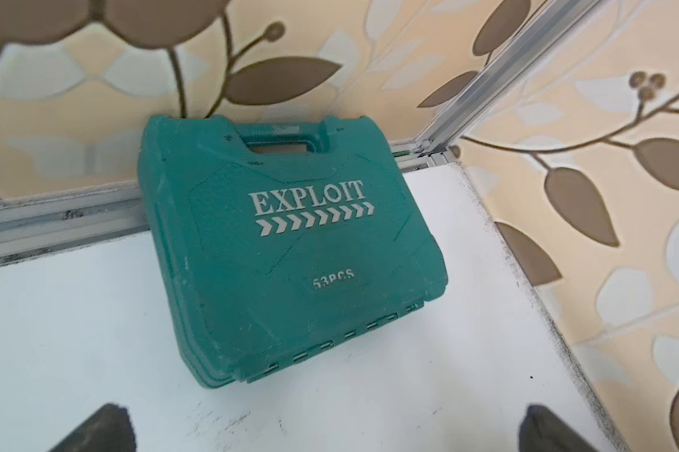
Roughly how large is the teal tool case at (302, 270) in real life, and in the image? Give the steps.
Real span ≈ 19.3 cm
Endpoints: (266, 124), (323, 351)
Span in pixels = √((323 - 266)² + (351 - 124)²) = 234 px
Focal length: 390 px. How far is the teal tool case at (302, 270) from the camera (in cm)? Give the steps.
Distance from the camera = focal length × real span / span in pixels = 390 × 19.3 / 234 = 32.2 cm
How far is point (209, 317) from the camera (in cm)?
24.6
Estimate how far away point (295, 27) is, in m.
0.291
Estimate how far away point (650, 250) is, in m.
0.440
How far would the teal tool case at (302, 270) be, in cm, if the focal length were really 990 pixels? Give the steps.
Distance from the camera = focal length × real span / span in pixels = 990 × 19.3 / 234 = 81.7 cm
